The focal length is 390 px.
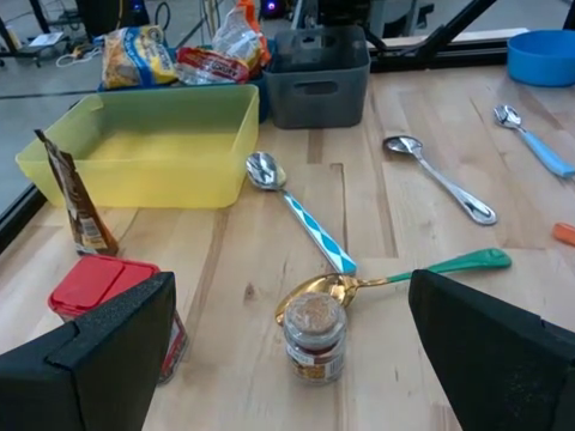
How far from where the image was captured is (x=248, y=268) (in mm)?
351

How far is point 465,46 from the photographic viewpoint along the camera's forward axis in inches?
26.53

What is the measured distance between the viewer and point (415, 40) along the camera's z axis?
2.476 ft

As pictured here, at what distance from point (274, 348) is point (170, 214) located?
0.20 meters

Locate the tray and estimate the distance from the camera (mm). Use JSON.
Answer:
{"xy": [153, 149], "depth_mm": 536}

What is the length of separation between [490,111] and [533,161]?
4.77 inches

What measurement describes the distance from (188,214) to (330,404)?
9.69 inches

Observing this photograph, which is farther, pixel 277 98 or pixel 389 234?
pixel 277 98

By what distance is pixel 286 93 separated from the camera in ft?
1.66

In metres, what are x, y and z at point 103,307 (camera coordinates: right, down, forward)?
(-0.039, 0.019, 0.079)

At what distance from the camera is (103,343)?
6.6 centimetres

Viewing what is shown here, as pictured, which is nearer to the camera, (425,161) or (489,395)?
(489,395)

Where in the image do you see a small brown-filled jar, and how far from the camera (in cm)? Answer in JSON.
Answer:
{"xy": [312, 338], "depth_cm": 23.5}

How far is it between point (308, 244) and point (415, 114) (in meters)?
0.29

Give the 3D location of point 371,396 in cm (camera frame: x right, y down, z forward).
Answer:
(5.5, 11.9, 25.7)

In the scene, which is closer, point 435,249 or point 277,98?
point 435,249

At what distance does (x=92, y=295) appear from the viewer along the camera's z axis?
0.23 meters

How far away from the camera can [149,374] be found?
86 mm

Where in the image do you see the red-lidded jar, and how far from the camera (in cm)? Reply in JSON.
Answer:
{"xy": [95, 283], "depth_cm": 23.8}

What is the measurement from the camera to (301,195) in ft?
1.40

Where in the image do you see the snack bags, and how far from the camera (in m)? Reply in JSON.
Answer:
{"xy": [138, 56], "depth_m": 0.551}
